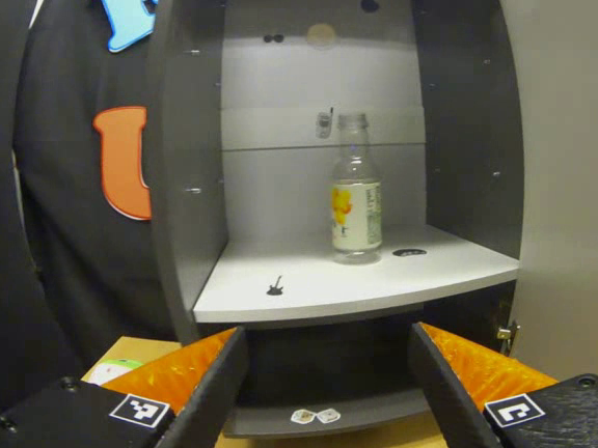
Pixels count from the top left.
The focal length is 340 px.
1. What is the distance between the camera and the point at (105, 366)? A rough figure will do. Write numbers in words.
four hundred sixty-one millimetres
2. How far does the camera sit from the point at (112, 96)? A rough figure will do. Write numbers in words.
six hundred thirty-four millimetres
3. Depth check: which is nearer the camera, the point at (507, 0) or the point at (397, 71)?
the point at (507, 0)
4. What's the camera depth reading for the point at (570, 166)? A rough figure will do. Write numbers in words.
two hundred twelve millimetres
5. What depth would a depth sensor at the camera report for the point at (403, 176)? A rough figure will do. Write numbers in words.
five hundred thirty-two millimetres
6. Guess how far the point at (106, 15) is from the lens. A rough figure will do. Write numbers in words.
five hundred eighty-one millimetres
